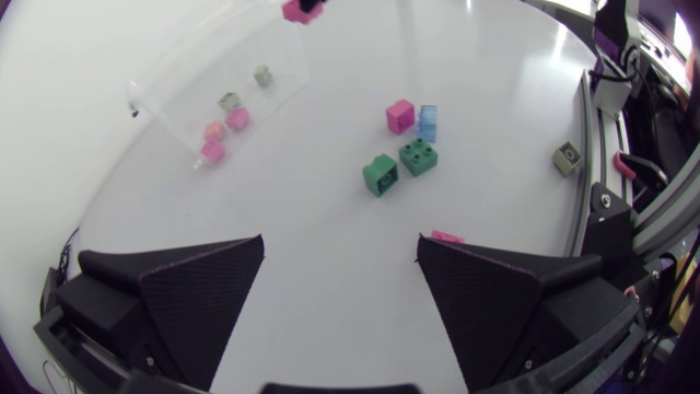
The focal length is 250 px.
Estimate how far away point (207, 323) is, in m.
0.057
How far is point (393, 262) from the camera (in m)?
0.220
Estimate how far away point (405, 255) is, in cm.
22.1
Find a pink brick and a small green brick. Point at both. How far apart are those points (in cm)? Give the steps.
Pink brick: at (401, 111), depth ≈ 28.1 cm
Small green brick: at (417, 153), depth ≈ 25.1 cm
Difference across the image ≈ 5.5 cm
Depth difference = 28.1 − 25.1 = 3.0 cm
Total distance = √(difference across the image² + depth difference²) = √(5.5² + 3.0²) = 6.3 cm
